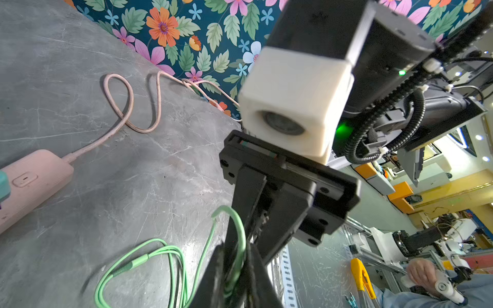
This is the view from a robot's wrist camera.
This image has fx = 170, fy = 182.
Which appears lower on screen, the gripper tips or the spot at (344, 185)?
The gripper tips are lower in the photo.
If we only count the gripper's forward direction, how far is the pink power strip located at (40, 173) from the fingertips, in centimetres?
10.7 centimetres in the pointing direction.
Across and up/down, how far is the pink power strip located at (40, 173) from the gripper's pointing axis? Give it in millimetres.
Shift 230 millimetres left and 20 millimetres down.
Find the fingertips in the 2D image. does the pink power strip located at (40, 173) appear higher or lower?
The pink power strip located at (40, 173) is higher in the 2D image.
